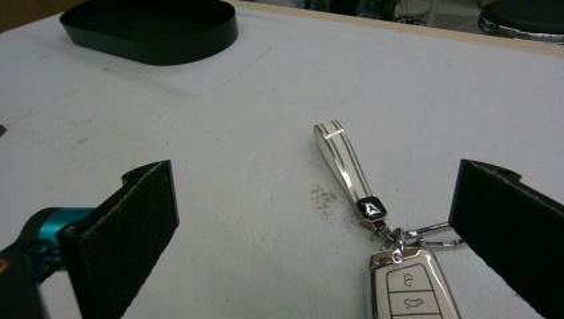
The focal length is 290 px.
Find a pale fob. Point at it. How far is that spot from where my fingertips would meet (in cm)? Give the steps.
Where the fingertips would meet: pixel (304, 176), depth: about 11.2 cm
Pale fob: pixel (410, 295), depth: about 14.0 cm
Forward = object depth - fingertip depth = 14.0 - 11.2 = 2.8 cm
Right of the fingertips: about 5.4 cm
Down from the fingertips: about 6.0 cm
Distance = sqrt(forward^2 + right^2 + down^2) = sqrt(2.8^2 + 5.4^2 + 6.0^2) = 8.5 cm
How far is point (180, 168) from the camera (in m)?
0.23
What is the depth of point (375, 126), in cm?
24.4
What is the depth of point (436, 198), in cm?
18.9
